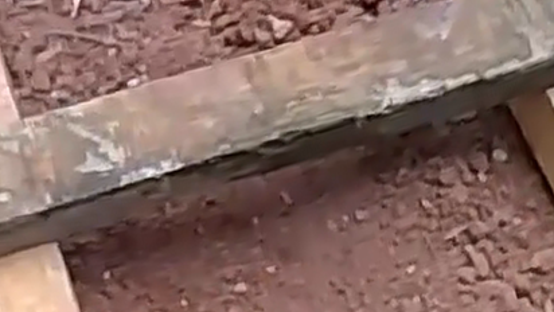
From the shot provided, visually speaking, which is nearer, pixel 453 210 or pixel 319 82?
pixel 319 82

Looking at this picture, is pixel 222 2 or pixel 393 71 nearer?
pixel 393 71

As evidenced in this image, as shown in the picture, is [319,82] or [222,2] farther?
[222,2]

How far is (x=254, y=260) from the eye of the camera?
66.3cm

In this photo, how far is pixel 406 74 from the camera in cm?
60.0

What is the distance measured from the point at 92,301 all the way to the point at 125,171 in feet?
0.426

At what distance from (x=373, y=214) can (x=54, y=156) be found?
0.212 meters

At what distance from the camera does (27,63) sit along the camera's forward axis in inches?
28.81

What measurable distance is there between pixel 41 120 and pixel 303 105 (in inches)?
5.80

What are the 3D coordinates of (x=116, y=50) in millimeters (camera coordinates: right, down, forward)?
(-114, -75, 743)

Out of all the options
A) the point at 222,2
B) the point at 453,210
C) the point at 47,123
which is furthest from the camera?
the point at 222,2

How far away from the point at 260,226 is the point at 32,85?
191mm

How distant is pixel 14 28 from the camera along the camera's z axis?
29.59 inches

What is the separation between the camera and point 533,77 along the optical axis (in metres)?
0.621

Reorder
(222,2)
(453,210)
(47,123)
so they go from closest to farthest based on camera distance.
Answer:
(47,123) < (453,210) < (222,2)

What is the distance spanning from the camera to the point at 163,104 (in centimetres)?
58.7

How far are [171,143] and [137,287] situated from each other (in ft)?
0.416

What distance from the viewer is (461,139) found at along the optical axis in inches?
26.93

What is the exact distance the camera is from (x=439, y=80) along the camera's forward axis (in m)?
0.601

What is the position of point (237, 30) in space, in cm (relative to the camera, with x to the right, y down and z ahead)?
(-2.8, -8.9, 74.1)

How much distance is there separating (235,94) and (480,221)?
0.605 ft

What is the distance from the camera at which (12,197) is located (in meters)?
0.555

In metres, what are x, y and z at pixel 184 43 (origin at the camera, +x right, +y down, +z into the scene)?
(-0.066, -0.080, 0.745)
